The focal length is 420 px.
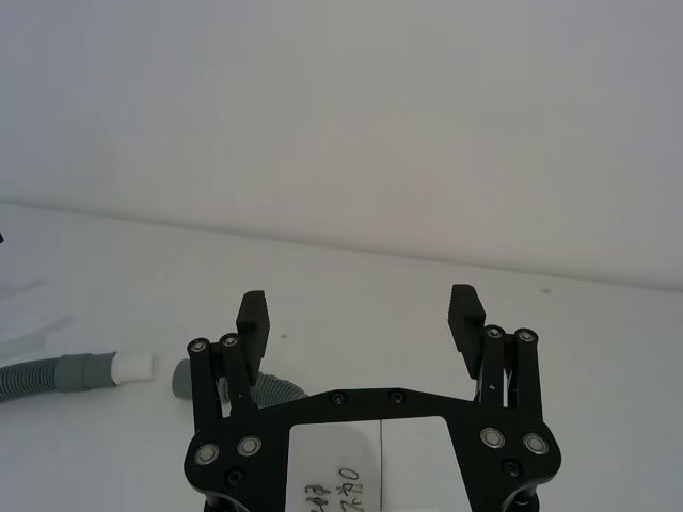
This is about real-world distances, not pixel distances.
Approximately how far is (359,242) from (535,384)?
356 millimetres

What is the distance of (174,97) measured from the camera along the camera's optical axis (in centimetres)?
43.6

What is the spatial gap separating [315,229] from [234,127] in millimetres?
141

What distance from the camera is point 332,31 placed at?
364 mm

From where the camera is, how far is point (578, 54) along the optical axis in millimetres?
335

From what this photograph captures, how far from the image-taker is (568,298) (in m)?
0.421

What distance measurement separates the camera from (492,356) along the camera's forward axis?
0.143m

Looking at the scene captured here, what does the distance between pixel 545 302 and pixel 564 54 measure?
0.738ft

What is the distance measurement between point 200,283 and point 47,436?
0.581 ft

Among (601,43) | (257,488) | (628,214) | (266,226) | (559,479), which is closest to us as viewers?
(257,488)

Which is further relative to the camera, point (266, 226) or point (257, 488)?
point (266, 226)

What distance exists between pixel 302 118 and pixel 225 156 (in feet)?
0.338

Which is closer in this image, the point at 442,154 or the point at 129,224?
the point at 442,154

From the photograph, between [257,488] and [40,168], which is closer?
[257,488]

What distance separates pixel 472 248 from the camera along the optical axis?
453 mm

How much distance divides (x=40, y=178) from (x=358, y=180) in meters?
0.413

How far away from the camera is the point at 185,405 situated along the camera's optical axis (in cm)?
29.9

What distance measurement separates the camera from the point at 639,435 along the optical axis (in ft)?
0.972

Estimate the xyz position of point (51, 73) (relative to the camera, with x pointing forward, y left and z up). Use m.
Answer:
(0.443, 0.311, 0.195)

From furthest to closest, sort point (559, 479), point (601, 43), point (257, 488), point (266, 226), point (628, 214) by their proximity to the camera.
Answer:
point (266, 226), point (628, 214), point (601, 43), point (559, 479), point (257, 488)

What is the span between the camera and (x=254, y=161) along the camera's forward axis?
1.491 ft

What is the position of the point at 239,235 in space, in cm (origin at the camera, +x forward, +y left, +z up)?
(49.8, 12.3, 2.5)

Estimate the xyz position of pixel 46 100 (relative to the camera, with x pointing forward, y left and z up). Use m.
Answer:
(0.464, 0.332, 0.174)
